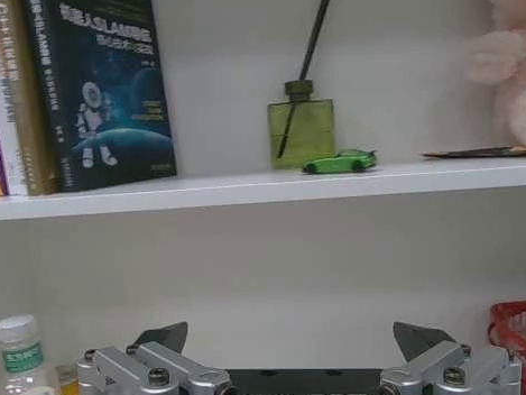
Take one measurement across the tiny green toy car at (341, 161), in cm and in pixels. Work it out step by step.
True size ≈ 7.6 cm
Edge pixels: (304, 165), (376, 159)
Apparent size = √((376 - 304)² + (165 - 159)²) = 72 px
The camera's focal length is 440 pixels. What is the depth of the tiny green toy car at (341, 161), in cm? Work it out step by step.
Distance = focal length · true size / apparent size = 440 · 7.6 / 72 = 46.4 cm
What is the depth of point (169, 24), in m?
0.62
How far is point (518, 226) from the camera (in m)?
0.66
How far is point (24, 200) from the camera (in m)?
0.44
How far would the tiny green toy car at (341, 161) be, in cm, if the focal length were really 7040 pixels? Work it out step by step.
Distance = focal length · true size / apparent size = 7040 · 7.6 / 72 = 743.1 cm
